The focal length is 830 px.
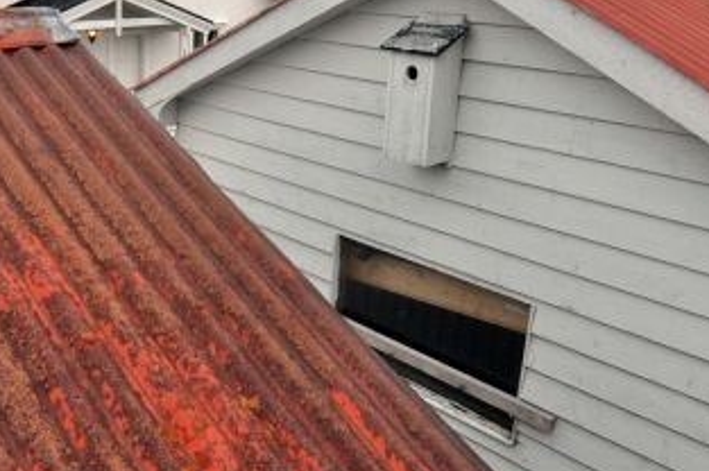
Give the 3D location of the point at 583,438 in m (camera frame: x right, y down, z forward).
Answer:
(1.09, 0.99, 4.52)

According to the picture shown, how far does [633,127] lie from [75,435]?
3114 millimetres

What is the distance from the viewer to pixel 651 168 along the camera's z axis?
4.03m

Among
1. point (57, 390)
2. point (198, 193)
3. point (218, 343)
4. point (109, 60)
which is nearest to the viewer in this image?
point (57, 390)

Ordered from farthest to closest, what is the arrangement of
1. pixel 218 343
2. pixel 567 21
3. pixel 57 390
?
pixel 567 21 > pixel 218 343 > pixel 57 390

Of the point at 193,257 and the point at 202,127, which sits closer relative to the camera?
the point at 193,257

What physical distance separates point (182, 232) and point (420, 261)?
274cm

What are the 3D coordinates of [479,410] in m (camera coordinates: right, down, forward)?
(0.67, 0.98, 5.04)

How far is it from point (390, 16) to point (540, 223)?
1381 mm

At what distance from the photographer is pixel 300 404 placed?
2.09 metres

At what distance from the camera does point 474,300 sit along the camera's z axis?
4853 millimetres

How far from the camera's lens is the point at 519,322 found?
467cm

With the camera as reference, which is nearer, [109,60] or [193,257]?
[193,257]

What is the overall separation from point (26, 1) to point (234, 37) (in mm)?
10167

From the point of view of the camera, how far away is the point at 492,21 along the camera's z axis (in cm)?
433

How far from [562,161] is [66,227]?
9.20 feet

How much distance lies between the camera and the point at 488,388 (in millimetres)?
4834

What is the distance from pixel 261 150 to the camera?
562 centimetres

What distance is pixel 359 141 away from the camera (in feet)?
16.5

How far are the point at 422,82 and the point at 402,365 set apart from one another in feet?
5.92

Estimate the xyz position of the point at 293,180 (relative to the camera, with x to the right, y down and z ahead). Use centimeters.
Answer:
(-41, -37, 547)

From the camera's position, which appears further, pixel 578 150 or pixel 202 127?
pixel 202 127

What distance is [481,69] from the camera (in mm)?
4433
